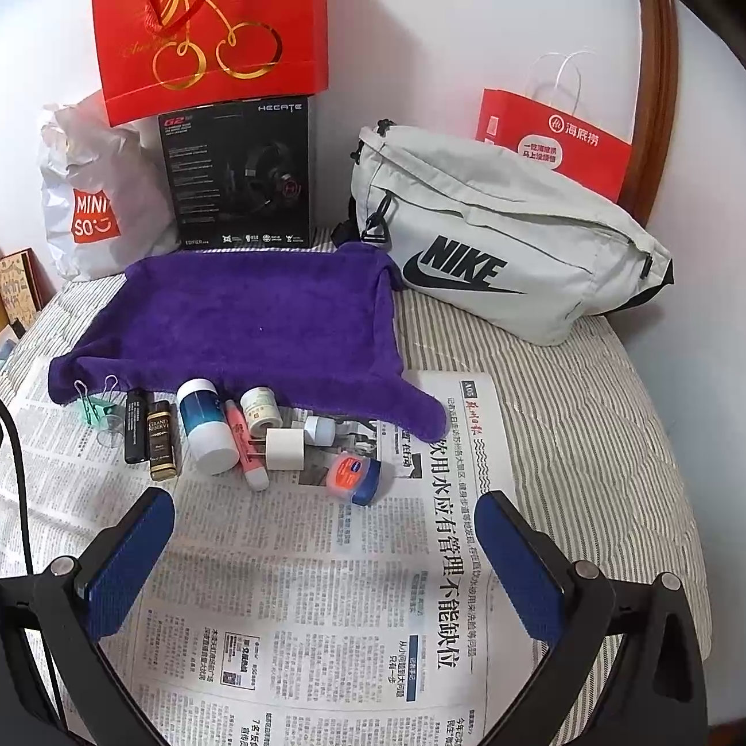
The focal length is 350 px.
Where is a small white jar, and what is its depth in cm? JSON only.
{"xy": [258, 406], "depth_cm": 27.5}
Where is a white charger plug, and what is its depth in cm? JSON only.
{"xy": [284, 448], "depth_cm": 25.5}
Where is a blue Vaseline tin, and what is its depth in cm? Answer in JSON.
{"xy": [354, 477], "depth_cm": 24.4}
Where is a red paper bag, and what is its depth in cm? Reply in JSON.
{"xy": [555, 140], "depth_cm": 30.4}
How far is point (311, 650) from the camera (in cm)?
18.0
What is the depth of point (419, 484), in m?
0.260
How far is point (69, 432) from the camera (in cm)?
28.7
